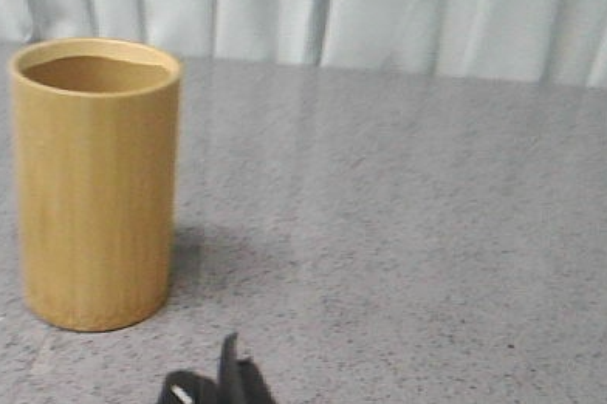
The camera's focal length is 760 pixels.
the cup at (92, 99) est. width = 0.075 m.
est. length of the cup at (92, 99) = 0.149 m.
